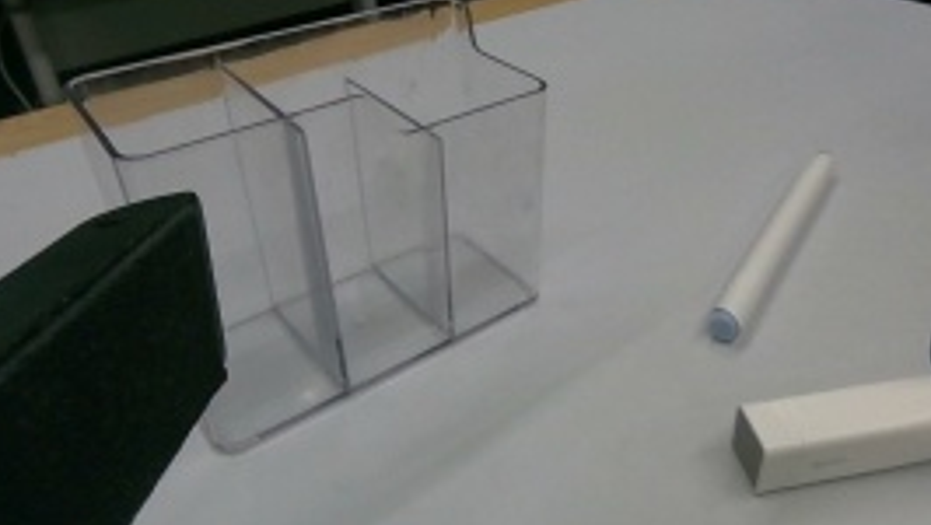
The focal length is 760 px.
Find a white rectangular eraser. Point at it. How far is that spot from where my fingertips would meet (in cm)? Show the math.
Where the fingertips would meet: pixel (558, 222), depth ≈ 10.8 cm
White rectangular eraser: pixel (817, 439), depth ≈ 21.3 cm
Forward = object depth − fingertip depth = 21.3 − 10.8 = 10.5 cm
Right of the fingertips ≈ 7.7 cm
Down from the fingertips ≈ 5.6 cm
Total distance = √(forward² + right² + down²) = √(10.5² + 7.7² + 5.6²) = 14.2 cm
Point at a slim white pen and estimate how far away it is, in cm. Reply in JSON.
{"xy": [743, 299], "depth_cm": 27.6}
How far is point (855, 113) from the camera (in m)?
0.43
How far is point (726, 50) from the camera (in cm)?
51.1
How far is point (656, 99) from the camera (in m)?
0.45
